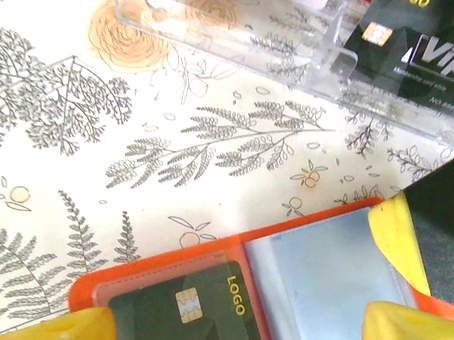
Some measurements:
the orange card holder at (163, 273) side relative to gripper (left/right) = left
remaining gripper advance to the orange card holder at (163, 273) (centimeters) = 4.1
